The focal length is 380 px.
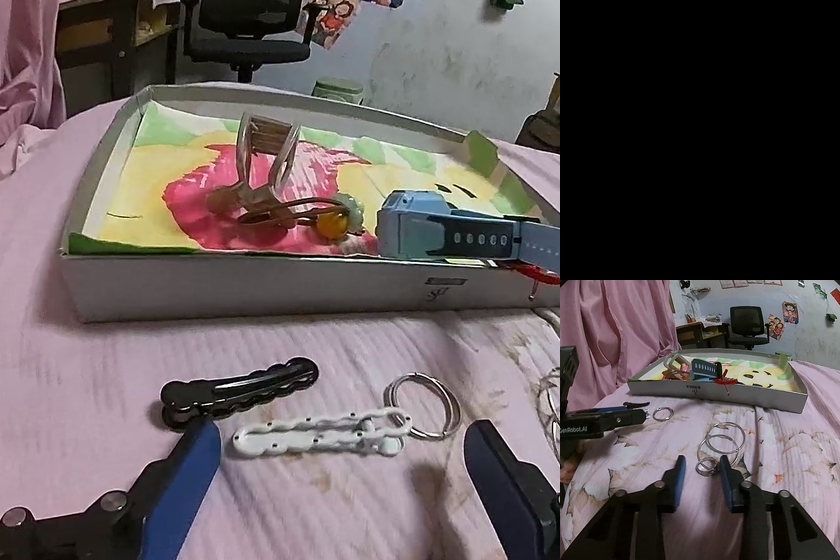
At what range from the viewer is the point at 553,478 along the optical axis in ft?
0.367

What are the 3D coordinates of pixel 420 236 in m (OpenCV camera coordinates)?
(0.065, -0.022, 0.171)

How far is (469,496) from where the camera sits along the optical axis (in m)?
0.098

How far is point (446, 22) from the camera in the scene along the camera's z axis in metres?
1.726

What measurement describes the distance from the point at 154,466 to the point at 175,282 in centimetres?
7.1

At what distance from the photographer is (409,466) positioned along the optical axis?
0.353ft

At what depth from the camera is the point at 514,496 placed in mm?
63

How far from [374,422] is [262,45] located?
5.494 feet

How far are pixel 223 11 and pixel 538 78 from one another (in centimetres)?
209.7

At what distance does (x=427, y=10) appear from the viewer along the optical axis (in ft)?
5.494

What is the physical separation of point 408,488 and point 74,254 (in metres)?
0.138

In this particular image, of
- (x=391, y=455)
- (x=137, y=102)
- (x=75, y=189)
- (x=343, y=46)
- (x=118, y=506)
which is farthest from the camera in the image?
(x=343, y=46)

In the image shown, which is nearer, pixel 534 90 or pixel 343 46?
pixel 343 46

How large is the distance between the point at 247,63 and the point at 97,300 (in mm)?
1503

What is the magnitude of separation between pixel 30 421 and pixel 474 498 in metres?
0.152

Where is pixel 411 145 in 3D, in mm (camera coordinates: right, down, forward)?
(137, -151, 380)

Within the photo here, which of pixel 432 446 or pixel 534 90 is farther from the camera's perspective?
pixel 534 90

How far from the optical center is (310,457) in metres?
0.107

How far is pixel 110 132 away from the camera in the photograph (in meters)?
0.219

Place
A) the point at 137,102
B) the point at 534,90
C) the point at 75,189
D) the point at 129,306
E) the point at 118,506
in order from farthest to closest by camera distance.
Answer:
the point at 534,90 → the point at 137,102 → the point at 75,189 → the point at 129,306 → the point at 118,506

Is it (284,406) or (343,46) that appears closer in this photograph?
(284,406)

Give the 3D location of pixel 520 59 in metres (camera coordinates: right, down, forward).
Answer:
(1.499, -1.554, 1.858)

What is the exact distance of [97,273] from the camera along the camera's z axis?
130mm
